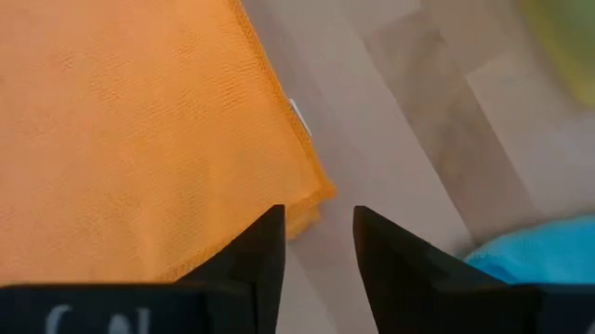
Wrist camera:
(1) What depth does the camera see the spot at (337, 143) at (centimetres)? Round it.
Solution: 17cm
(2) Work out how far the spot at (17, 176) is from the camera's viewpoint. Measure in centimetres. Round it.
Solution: 14cm
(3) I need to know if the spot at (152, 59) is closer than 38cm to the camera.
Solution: yes
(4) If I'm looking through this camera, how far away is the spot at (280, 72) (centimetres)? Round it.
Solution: 17cm
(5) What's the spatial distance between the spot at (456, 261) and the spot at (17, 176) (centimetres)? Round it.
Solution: 19cm
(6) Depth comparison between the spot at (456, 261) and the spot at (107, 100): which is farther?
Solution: the spot at (107, 100)
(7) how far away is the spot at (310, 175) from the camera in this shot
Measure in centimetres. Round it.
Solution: 16cm
